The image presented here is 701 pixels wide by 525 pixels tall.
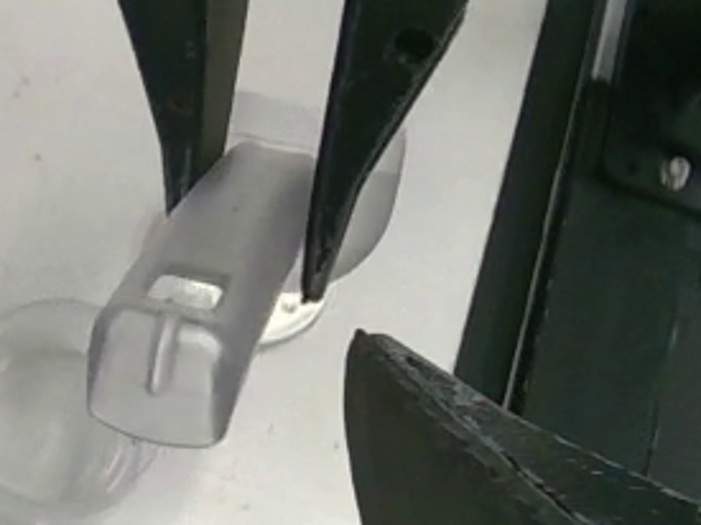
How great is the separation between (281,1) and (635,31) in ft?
0.62

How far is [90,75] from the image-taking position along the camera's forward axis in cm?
53.4

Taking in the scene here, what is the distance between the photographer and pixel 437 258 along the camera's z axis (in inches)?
21.75

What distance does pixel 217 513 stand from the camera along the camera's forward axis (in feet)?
1.56

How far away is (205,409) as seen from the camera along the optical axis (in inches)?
6.95

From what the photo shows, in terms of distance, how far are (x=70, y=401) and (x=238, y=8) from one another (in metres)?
0.28

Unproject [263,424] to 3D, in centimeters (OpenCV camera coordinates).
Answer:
(-4.0, 7.1, 49.6)

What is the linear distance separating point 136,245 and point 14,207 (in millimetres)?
60

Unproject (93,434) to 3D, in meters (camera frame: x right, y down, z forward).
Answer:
(-0.111, 0.075, 0.470)

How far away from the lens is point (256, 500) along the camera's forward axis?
482mm

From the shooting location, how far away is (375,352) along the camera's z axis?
139 millimetres

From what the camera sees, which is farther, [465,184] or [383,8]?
[465,184]

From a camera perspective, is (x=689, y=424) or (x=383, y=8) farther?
(x=689, y=424)

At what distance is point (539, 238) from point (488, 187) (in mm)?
35

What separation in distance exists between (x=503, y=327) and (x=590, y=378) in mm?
46

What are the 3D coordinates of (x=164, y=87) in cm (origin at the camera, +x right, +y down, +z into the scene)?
(-3.9, -3.6, 22.8)

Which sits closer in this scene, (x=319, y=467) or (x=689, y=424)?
(x=319, y=467)

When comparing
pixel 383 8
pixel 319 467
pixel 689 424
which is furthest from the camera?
pixel 689 424

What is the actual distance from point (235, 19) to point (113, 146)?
30.4cm

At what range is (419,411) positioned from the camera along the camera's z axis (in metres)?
0.12

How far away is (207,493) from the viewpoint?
477 millimetres

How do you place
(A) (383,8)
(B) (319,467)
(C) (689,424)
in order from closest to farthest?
(A) (383,8), (B) (319,467), (C) (689,424)

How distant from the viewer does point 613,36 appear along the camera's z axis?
2.079 feet
